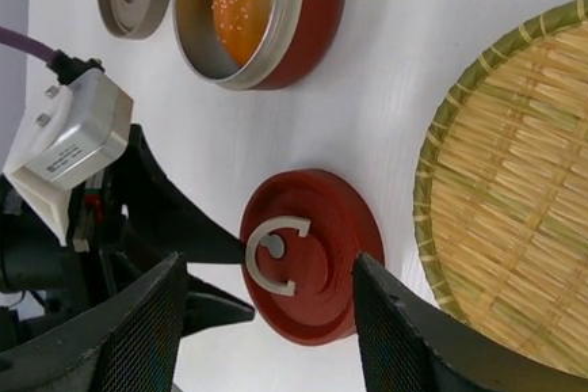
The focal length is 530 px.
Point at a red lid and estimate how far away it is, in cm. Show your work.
Pixel: (309, 224)
Edge pixels: (307, 170), (319, 344)
Apparent span = √((319 − 307)² + (344 − 170)²) = 174 px
Physical span ≈ 11.1 cm
Depth = focal length × physical span ÷ apparent span = 530 × 11.1 ÷ 174 = 33.8 cm
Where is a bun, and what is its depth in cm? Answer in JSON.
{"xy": [243, 0], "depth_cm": 31.3}
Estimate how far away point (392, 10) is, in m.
0.301
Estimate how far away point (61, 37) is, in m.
0.655
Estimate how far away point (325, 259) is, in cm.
33.0
